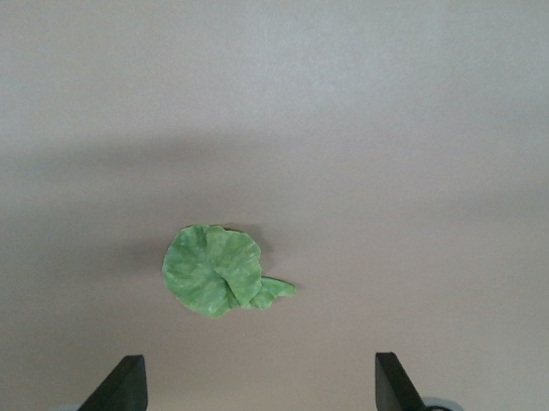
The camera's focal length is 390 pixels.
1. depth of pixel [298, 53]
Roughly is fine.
38 cm
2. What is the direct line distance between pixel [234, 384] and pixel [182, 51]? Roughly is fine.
38 cm
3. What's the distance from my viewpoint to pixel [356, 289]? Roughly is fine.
45 cm
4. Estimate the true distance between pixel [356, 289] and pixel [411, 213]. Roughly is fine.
11 cm
